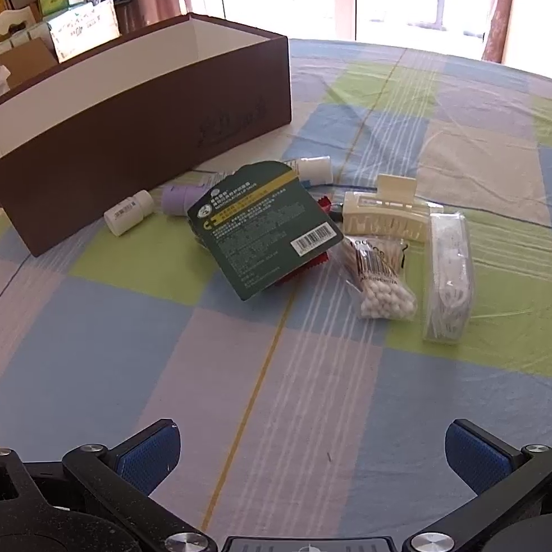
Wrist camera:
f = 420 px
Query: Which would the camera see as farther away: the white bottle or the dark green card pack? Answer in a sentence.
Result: Of the white bottle and the dark green card pack, the more remote from the camera is the white bottle.
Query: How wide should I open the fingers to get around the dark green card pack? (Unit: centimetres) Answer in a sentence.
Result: The width across the dark green card pack works out to 8.9 centimetres.
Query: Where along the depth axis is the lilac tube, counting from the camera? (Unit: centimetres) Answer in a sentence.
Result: From the lens, the lilac tube is about 36.4 centimetres away.
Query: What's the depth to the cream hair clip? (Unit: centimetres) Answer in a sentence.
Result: The distance from the camera to the cream hair clip comes out to 33.7 centimetres.
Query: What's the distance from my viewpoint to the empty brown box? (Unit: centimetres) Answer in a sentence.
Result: From the lens, the empty brown box is about 35.2 centimetres away.
